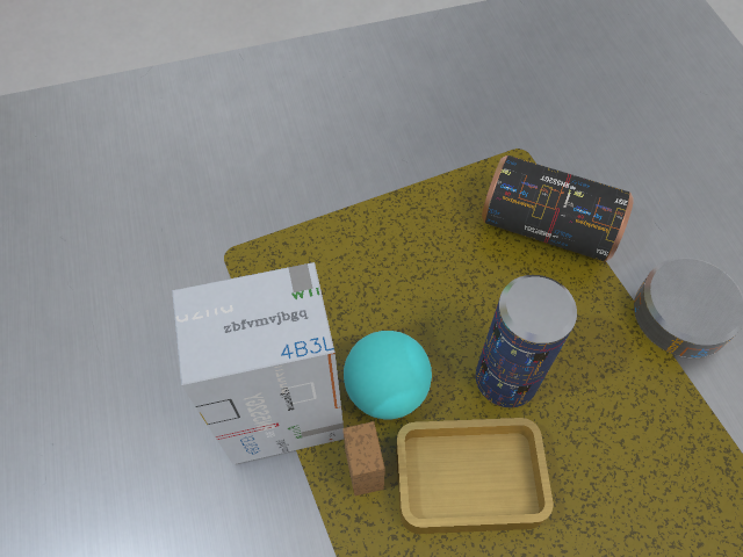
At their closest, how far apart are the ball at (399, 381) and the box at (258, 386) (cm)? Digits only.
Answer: 0.8
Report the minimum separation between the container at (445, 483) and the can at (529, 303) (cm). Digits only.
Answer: 1.6
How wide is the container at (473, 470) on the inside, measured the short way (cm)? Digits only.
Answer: 6.7
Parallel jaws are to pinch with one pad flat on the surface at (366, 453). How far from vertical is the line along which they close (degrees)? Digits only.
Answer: 0
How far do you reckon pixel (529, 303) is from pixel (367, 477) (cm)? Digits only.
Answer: 17.0
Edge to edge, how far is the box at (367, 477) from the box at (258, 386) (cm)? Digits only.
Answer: 1.1
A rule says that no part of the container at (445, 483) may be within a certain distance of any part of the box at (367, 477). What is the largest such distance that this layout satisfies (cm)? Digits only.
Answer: 1.1
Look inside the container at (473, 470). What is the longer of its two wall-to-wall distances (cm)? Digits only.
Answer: 10.0
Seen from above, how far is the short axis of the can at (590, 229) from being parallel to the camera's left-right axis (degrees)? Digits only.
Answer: 68
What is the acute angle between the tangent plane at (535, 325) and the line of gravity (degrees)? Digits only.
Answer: 90
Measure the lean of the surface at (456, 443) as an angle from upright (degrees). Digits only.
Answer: 90
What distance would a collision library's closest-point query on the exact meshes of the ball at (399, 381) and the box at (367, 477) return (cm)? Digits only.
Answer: 1.4
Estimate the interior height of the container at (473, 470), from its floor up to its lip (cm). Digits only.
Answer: 2.1
